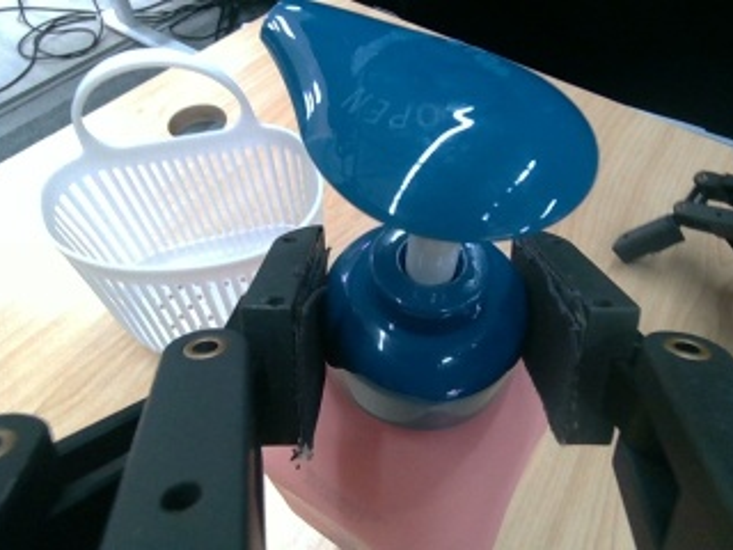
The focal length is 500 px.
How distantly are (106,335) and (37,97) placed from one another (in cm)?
152.7

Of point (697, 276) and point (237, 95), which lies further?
point (697, 276)

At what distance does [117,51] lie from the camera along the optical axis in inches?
63.76

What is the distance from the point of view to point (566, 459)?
0.258 m

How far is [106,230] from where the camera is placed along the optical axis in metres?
0.293

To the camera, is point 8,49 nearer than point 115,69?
No

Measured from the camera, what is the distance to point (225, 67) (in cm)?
48.1

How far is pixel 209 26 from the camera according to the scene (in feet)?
5.643

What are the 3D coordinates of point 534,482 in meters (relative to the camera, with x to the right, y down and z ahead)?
(0.087, 0.107, 0.252)

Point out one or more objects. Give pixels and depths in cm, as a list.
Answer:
- white basket (175, 230): 31.7 cm

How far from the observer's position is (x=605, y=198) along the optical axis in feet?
1.212

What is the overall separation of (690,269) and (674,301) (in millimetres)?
33

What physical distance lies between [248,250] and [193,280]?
113 mm

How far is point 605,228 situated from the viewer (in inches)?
13.89

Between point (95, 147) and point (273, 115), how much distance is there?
0.195m

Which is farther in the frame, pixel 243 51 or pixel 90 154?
pixel 243 51

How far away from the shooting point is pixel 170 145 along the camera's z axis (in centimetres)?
27.5

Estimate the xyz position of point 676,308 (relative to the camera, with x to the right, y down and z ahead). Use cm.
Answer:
(20.2, 2.2, 31.3)
